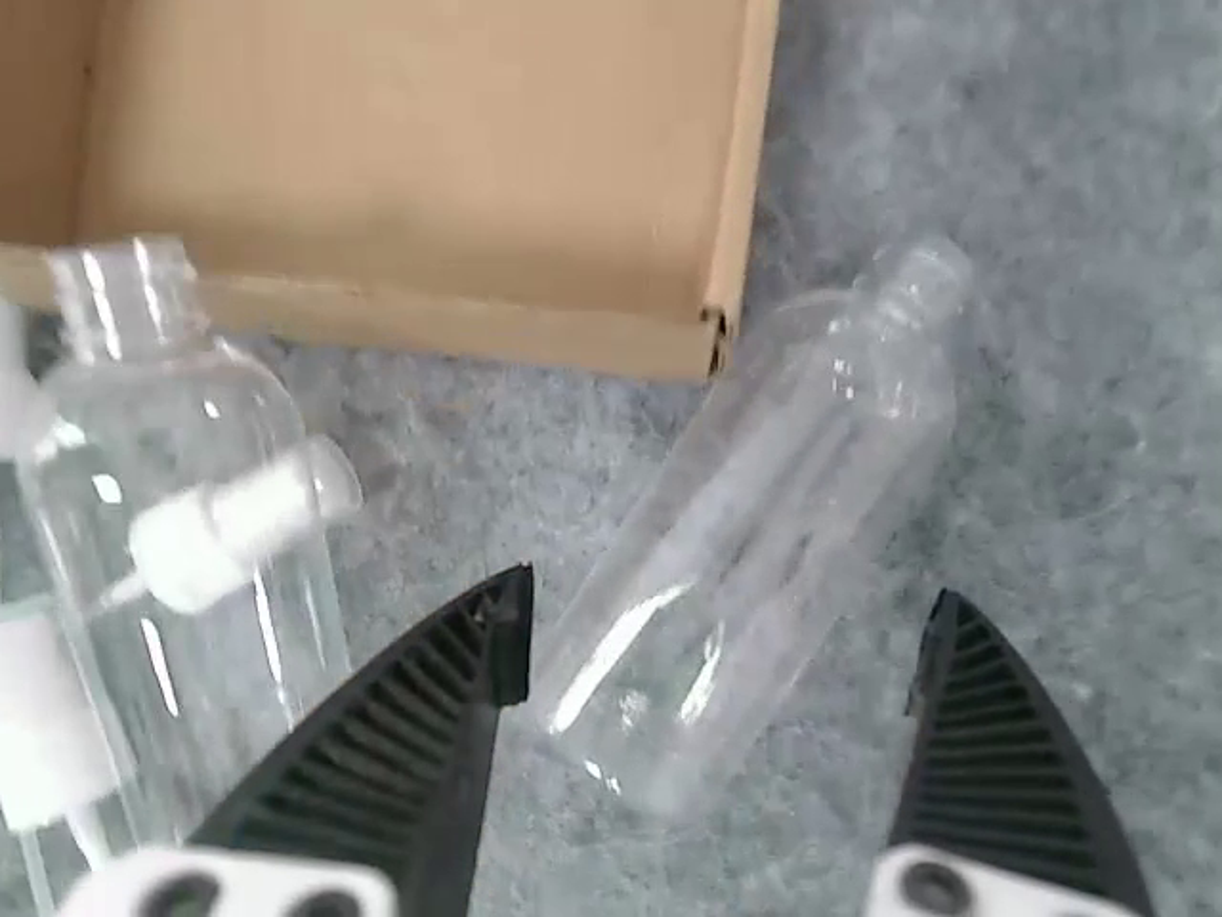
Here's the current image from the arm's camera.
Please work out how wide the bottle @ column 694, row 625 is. 0.048 m
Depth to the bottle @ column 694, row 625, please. 0.180 m
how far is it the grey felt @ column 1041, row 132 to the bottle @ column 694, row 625 0.125 m
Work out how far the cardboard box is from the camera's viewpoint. 0.195 m
